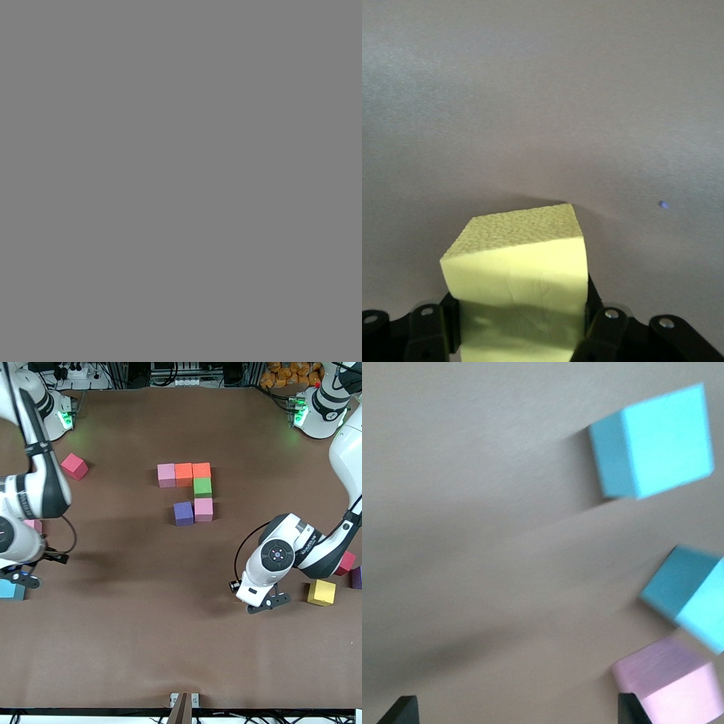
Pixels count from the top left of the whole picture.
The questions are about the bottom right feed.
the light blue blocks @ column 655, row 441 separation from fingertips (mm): 181
